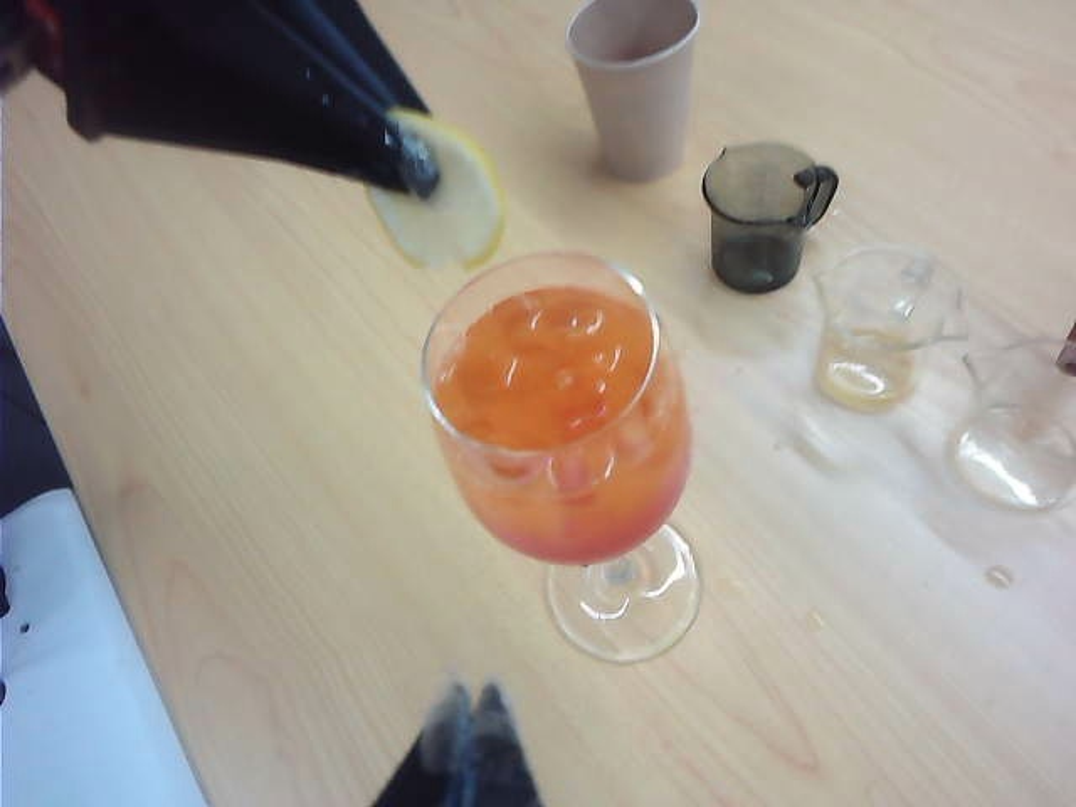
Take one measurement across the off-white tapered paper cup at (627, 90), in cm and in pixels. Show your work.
Actual span ≈ 6.2 cm
Edge pixels: (585, 90), (690, 90)
Span in the image = 690 − 585 = 105 px
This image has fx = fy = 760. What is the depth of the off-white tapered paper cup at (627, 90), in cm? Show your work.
Distance from the camera = focal length × actual span / span in the image = 760 × 6.2 / 105 = 44.9 cm
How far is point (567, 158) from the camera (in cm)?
52.7
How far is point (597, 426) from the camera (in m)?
0.210
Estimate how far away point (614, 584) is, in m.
0.368
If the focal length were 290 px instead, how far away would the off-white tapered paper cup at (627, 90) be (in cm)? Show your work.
Distance from the camera = focal length × actual span / span in the image = 290 × 6.2 / 105 = 17.1 cm
